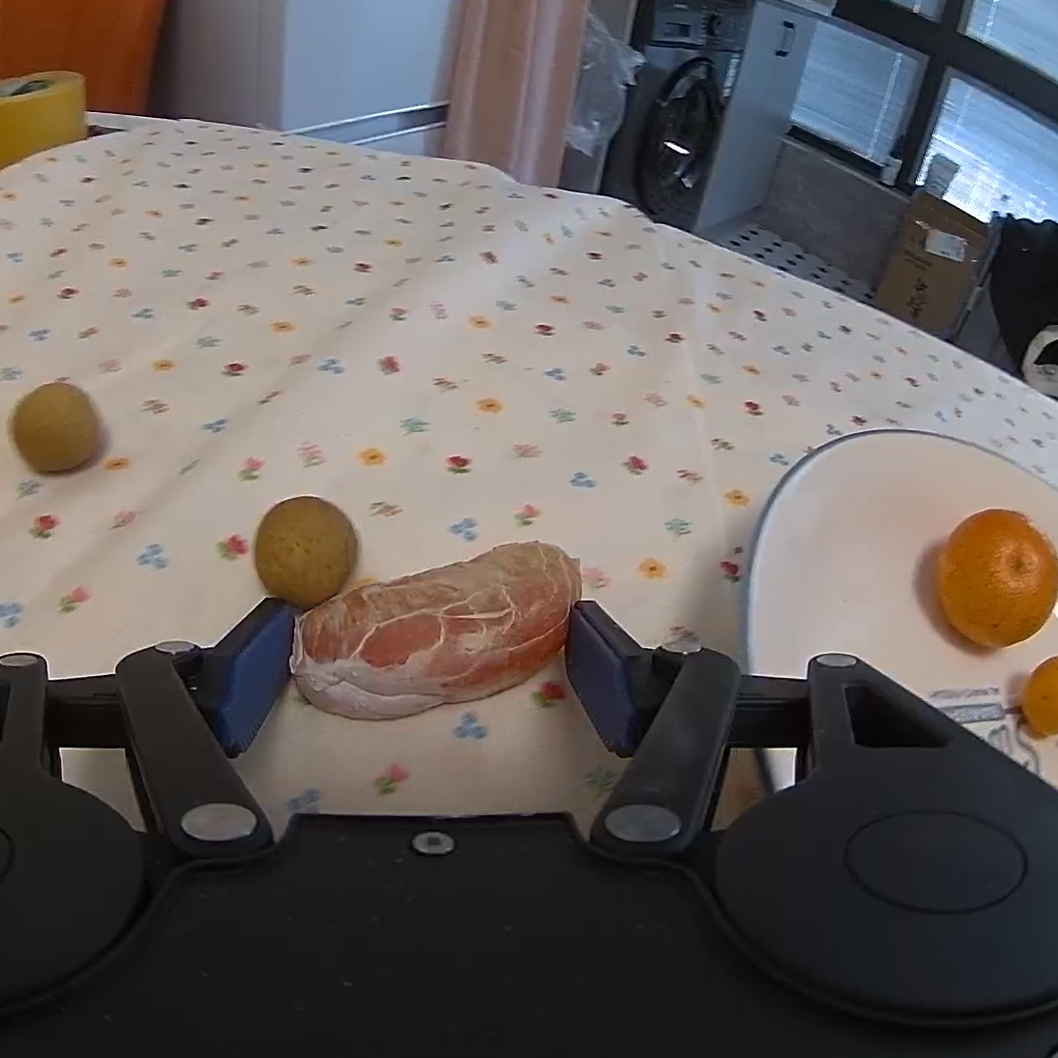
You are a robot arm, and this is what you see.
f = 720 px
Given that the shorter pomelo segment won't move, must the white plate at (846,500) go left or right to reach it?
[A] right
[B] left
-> B
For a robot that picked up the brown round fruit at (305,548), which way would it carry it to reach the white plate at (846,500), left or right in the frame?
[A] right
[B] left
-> A
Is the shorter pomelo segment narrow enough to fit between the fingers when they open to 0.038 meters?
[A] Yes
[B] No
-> A
